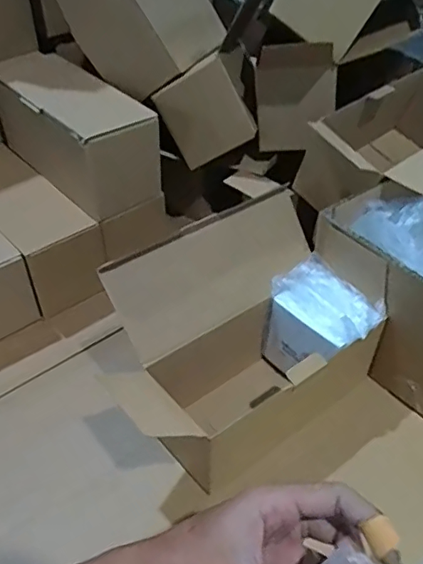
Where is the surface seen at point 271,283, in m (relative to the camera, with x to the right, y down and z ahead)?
(0.058, 0.003, 0.516)

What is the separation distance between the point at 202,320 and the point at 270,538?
0.717 feet

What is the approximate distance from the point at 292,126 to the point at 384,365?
304mm

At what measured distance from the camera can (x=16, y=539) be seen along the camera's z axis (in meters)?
0.43

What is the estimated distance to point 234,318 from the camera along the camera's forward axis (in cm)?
49.6

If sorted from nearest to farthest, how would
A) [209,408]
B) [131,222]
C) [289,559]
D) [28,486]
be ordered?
[289,559] → [28,486] → [209,408] → [131,222]

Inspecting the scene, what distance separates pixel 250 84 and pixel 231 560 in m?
0.54

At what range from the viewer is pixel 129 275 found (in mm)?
448

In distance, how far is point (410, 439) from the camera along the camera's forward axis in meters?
0.52

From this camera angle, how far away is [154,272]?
459 millimetres

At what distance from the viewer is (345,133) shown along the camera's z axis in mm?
653

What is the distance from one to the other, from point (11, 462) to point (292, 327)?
29.4cm

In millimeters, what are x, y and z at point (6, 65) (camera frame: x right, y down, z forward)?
(-248, -258, 681)

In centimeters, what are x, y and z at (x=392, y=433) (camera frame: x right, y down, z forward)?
(18.0, 15.1, 51.4)

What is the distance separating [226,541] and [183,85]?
1.675 feet

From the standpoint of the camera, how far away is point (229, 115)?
656 millimetres

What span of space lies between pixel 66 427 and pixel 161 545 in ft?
0.82

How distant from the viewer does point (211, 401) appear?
1.790 feet

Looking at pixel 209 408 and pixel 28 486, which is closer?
pixel 28 486

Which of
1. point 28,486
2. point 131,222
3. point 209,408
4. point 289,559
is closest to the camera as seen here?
point 289,559

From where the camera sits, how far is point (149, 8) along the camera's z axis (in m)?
0.66

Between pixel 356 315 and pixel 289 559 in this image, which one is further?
pixel 356 315

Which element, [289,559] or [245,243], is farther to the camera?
[245,243]
